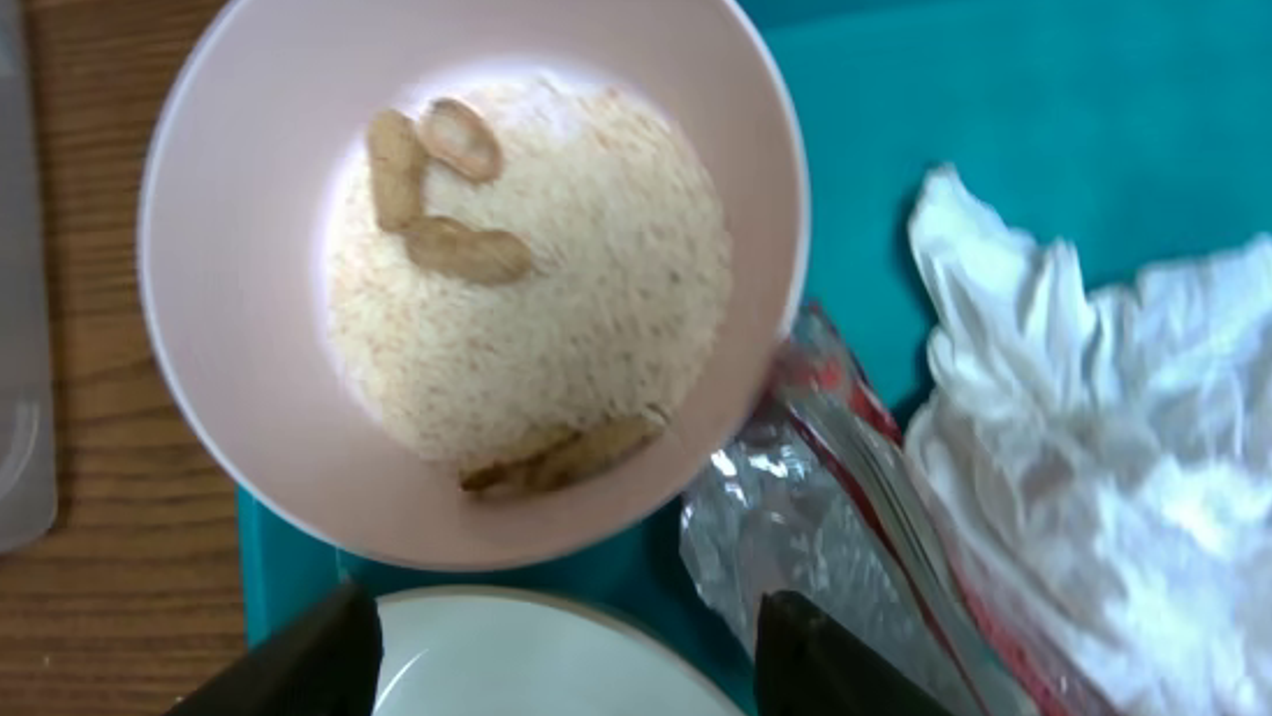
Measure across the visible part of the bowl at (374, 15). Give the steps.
True span ≈ 11.8 cm
Edge pixels: (140, 252), (805, 252)
Span in the image = 805 − 140 = 665 px
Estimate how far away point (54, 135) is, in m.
0.20
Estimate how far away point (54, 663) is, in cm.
19.4
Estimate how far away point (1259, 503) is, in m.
0.12
